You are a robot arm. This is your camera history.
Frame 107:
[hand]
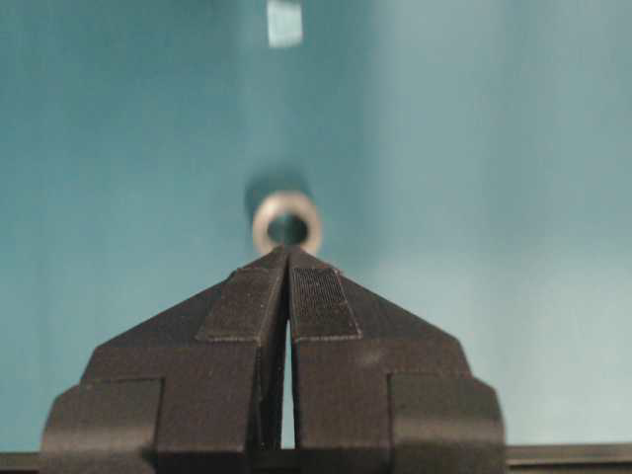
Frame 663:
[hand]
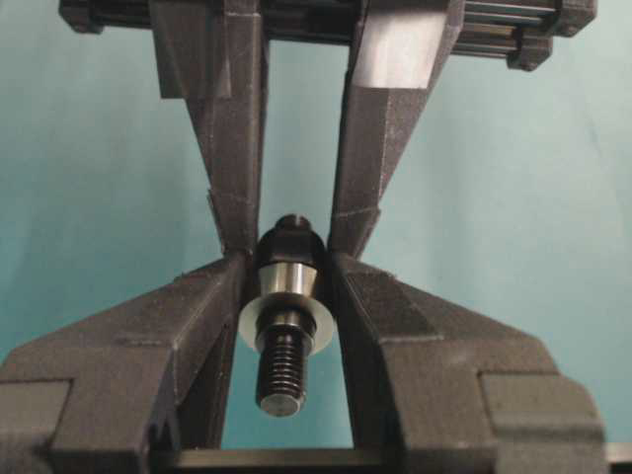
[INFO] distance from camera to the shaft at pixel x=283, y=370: 13.5 cm
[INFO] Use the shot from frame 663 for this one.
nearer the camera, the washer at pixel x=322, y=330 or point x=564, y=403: point x=564, y=403
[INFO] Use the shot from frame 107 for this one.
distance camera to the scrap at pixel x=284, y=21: 21.0 cm
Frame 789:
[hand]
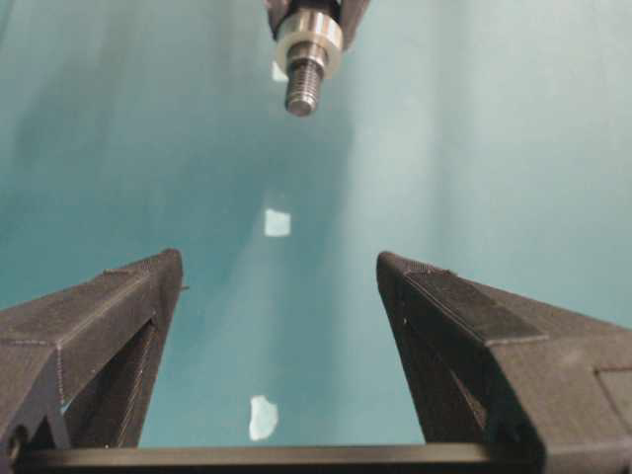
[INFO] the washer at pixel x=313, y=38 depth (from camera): 19.1 cm
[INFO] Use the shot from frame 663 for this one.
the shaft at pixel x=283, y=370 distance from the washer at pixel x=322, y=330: 2.1 cm
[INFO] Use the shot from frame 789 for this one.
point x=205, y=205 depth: 27.6 cm
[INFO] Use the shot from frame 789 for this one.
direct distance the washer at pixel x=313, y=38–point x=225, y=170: 10.4 cm
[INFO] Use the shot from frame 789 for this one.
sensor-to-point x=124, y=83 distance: 29.4 cm
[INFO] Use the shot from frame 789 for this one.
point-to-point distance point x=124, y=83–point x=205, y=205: 7.4 cm
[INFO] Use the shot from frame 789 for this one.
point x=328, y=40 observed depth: 19.1 cm
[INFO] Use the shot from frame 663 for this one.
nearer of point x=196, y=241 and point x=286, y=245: point x=286, y=245
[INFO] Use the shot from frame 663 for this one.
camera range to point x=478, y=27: 14.7 cm
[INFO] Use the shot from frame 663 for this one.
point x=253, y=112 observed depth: 12.6 cm
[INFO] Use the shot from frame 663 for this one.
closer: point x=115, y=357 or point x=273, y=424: point x=115, y=357
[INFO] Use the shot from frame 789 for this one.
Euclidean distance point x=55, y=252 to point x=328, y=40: 14.5 cm
